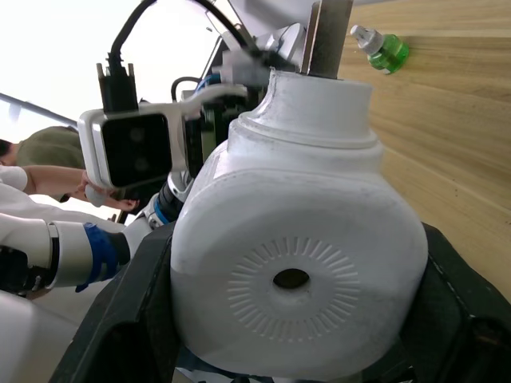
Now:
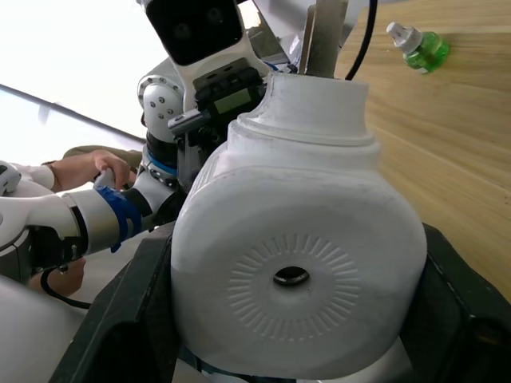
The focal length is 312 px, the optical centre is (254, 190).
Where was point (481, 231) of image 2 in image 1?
[434, 223]
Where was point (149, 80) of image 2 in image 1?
moved
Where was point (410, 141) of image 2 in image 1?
hidden
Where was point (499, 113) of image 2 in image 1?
[451, 112]
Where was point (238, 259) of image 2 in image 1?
moved
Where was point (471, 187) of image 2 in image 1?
[426, 181]
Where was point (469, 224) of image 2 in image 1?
[424, 216]
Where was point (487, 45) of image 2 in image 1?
[441, 48]
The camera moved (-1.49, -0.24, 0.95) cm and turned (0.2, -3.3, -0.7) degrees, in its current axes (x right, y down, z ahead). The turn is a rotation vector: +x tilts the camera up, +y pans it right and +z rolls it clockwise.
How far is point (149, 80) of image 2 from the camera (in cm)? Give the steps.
In image 1: it moved, so can't triangulate
Estimated depth ≈ 25.6 cm
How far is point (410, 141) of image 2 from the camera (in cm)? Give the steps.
In image 1: hidden, so can't triangulate
Estimated depth ≈ 38.3 cm
